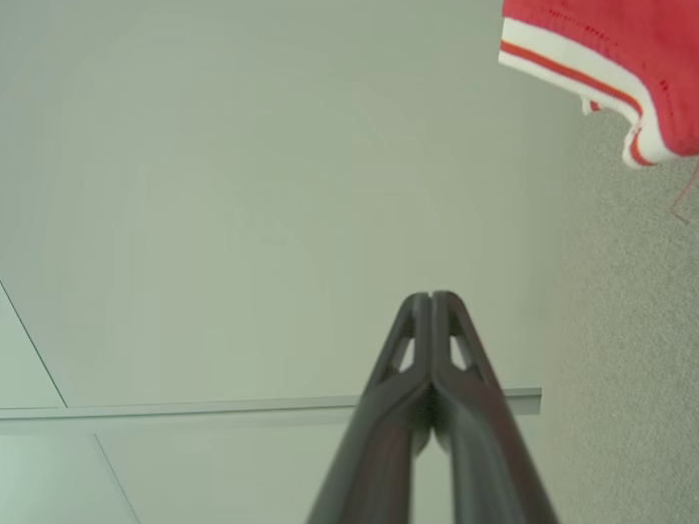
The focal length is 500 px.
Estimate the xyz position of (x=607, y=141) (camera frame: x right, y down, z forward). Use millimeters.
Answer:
(132, -62, 239)

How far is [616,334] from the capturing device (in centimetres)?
24.4

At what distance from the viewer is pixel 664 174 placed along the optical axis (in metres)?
0.190

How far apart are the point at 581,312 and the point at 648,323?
0.076m

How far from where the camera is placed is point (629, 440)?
0.240 m

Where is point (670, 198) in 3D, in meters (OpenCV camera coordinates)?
(0.130, -0.026, 0.186)

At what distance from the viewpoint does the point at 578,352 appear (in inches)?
11.85

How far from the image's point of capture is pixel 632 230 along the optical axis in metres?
0.217

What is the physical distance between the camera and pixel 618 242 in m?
0.233

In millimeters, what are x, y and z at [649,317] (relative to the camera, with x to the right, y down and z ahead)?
(136, 25, 210)

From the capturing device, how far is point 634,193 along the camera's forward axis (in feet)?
0.700

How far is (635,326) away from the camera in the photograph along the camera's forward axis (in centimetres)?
22.4

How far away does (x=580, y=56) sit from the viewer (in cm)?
12.3
